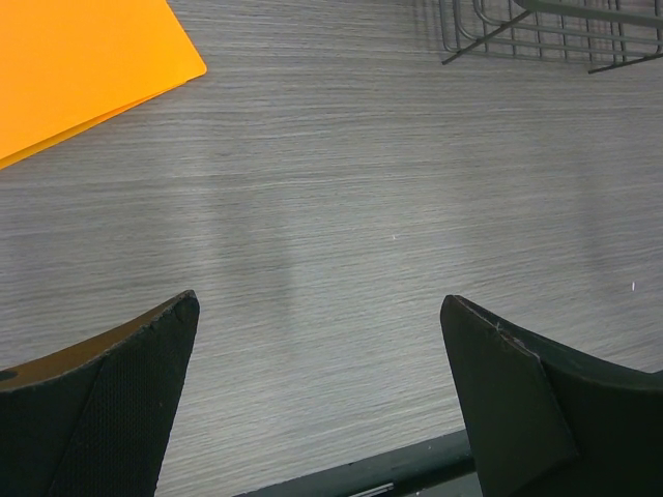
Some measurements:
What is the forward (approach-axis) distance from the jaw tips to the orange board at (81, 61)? 18.1 centimetres.
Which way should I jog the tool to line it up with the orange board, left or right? Left.
